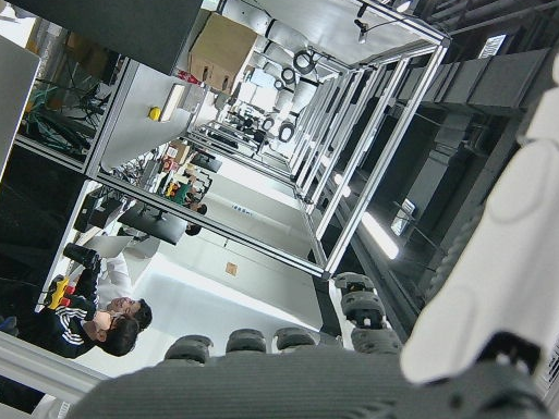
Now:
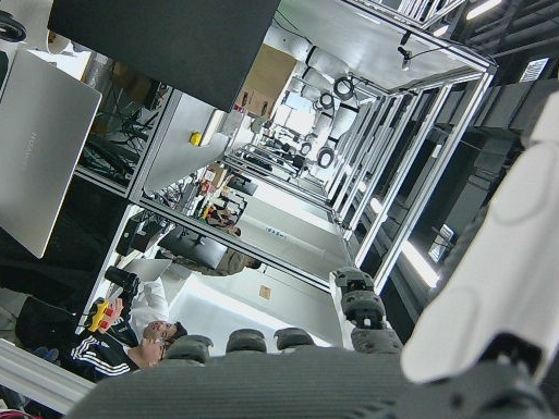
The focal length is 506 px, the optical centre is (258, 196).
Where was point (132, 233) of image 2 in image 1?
[90, 209]
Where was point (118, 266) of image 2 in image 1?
[77, 243]
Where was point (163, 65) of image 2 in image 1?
[102, 27]
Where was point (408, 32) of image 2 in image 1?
[364, 4]
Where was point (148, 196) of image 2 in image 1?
[106, 172]
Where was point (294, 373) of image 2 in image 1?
on the gripper
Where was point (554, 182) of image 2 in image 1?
moved
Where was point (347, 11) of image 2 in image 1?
out of view
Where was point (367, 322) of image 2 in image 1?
on the gripper
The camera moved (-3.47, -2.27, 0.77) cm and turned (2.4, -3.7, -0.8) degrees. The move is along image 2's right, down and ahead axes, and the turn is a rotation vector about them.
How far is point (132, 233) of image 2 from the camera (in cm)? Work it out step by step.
Match in image 1: (90, 209)
Lens distortion: small
Corrected for the turn = (90, 209) rotated by (-2.4, 3.7, 0.8) degrees = (125, 228)
Parallax in x = 125 - 132 = -7 px, too small to triangulate
Depth ≈ 231.3 cm
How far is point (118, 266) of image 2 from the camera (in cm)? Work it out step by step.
Match in image 1: (77, 243)
Lens distortion: small
Corrected for the turn = (77, 243) rotated by (-2.4, 3.7, 0.8) degrees = (112, 261)
Parallax in x = 112 - 118 = -6 px, too small to triangulate
Depth ≈ 244.3 cm
